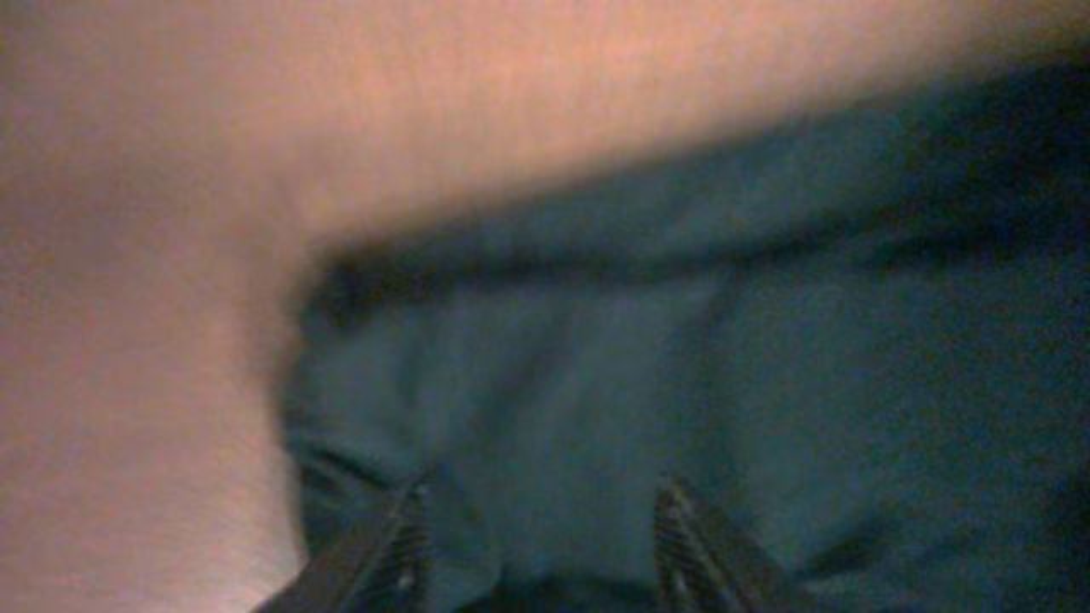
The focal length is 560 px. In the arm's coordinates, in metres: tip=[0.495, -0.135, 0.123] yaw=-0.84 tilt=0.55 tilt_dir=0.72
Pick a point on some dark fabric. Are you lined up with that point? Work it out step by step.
Dark fabric: pixel (777, 317)
Spot straight below the gripper: (540, 422)
Offset right in the image ≈ 0.091 m
Offset up in the image ≈ 0.041 m
Image right, in the arm's axes = (cos(yaw), sin(yaw)) = (cos(-0.84), sin(-0.84)) = (0.667, -0.745)
Image up, in the arm's axes = (-sin(yaw), cos(yaw)) = (0.745, 0.667)
Move = offset right × image right + offset up × image up = 0.091 × (0.667, -0.745) + 0.041 × (0.745, 0.667) = (0.091, -0.040) m
Goal = tip + move = (0.495, -0.135) + (0.091, -0.040) = (0.586, -0.175) m
Distance to move = √(0.091² + (-0.040)²) = 0.099 m
Lined up (within 0.02 m)? 0.099 ≥ 0.02, so no
